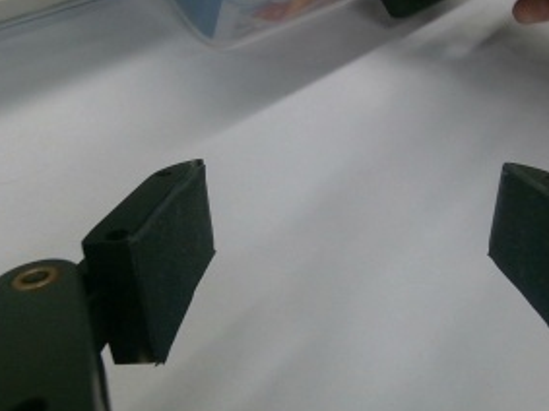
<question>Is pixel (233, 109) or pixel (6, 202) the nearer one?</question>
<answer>pixel (6, 202)</answer>
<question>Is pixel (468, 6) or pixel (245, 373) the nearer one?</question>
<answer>pixel (245, 373)</answer>
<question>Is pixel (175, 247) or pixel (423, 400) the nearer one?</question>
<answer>pixel (175, 247)</answer>
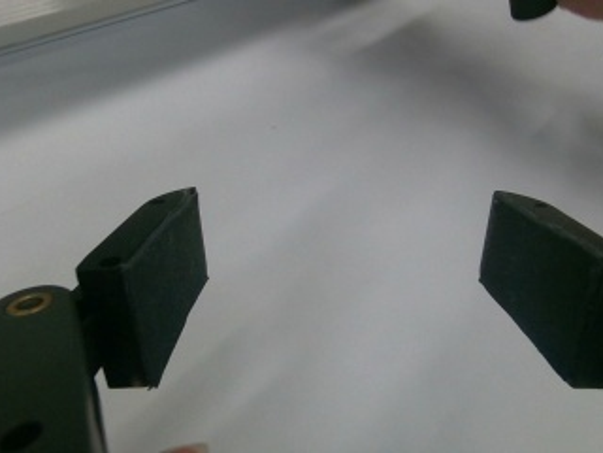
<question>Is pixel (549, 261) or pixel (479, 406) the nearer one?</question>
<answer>pixel (549, 261)</answer>
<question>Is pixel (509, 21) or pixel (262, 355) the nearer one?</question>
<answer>pixel (262, 355)</answer>
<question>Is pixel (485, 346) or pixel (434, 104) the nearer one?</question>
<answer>pixel (485, 346)</answer>
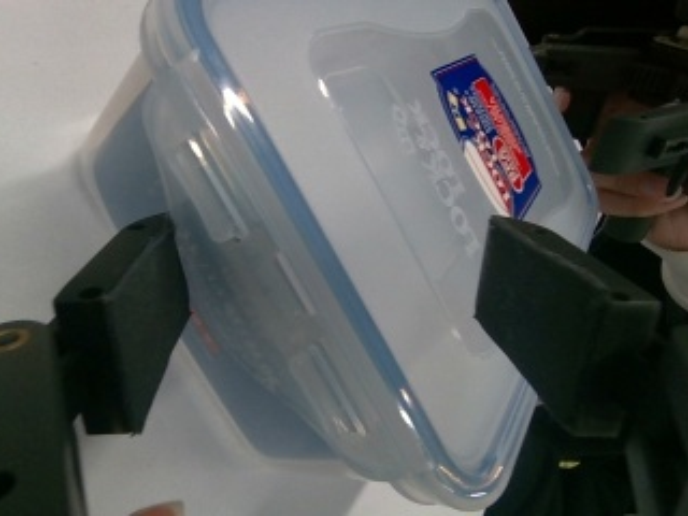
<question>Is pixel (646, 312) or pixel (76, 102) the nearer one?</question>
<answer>pixel (646, 312)</answer>
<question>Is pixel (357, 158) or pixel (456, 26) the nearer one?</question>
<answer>pixel (357, 158)</answer>
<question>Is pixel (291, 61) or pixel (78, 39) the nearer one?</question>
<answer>pixel (291, 61)</answer>
